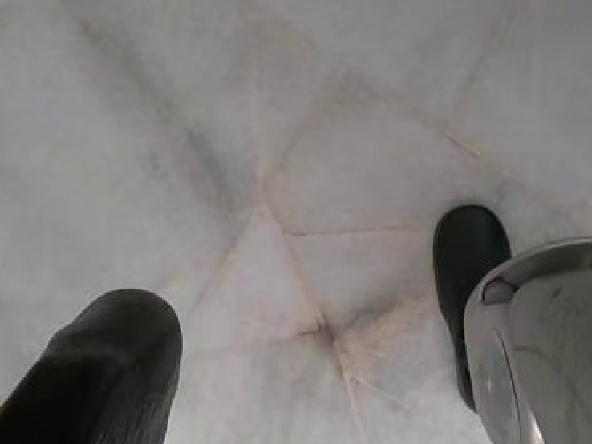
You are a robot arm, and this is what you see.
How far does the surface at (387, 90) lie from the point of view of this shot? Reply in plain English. From the viewpoint of this photo, the surface at (387, 90) is 58.2 cm away.
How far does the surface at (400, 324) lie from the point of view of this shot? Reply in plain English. From the viewpoint of this photo, the surface at (400, 324) is 59.2 cm away.
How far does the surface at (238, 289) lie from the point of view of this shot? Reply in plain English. From the viewpoint of this photo, the surface at (238, 289) is 61.8 cm away.
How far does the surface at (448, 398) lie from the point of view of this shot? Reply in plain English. From the viewpoint of this photo, the surface at (448, 398) is 58.7 cm away.
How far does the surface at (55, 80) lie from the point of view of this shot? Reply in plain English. From the viewpoint of this photo, the surface at (55, 80) is 63.7 cm away.
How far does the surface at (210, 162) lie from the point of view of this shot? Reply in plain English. From the viewpoint of this photo, the surface at (210, 162) is 61.5 cm away.
